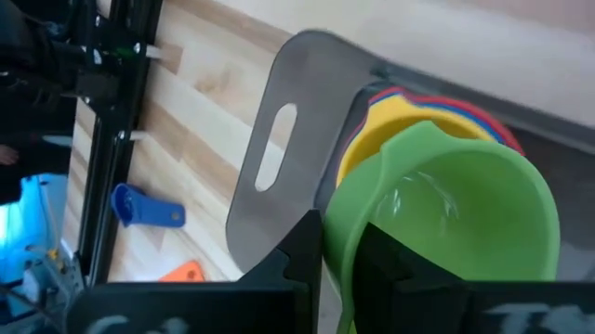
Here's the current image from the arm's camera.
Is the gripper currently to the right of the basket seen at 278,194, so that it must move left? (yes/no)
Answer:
yes
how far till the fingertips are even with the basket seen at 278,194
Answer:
0.143 meters
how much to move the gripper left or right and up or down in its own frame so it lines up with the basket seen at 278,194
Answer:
0.030 meters to the left, then 0.054 meters down
